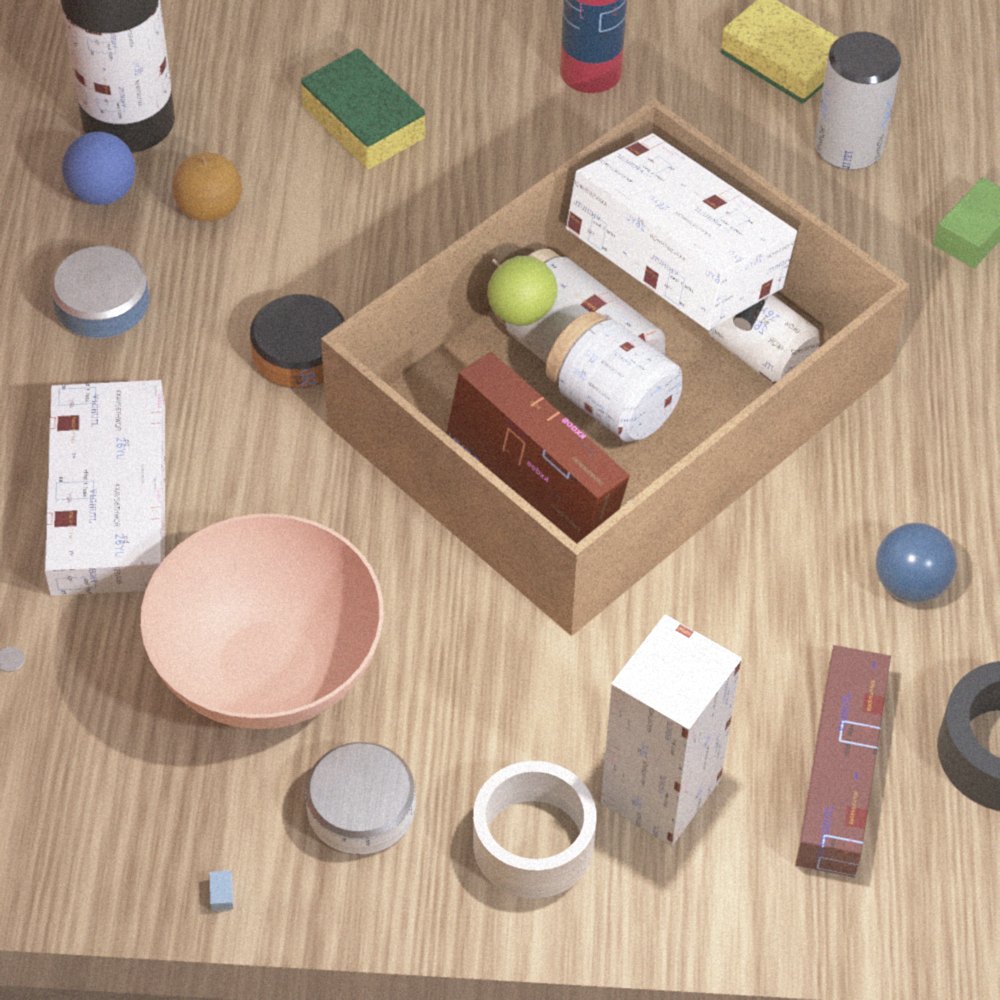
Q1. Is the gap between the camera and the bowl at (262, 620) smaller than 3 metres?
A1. yes

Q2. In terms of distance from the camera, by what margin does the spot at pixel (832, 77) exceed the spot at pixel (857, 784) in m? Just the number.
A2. 0.35

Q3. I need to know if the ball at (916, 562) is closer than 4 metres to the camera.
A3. yes

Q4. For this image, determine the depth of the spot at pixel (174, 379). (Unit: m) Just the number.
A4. 2.26

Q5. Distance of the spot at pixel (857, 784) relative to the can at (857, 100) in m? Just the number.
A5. 0.68

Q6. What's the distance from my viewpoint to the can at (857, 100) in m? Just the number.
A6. 2.33

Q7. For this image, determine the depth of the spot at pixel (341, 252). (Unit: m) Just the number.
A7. 2.35

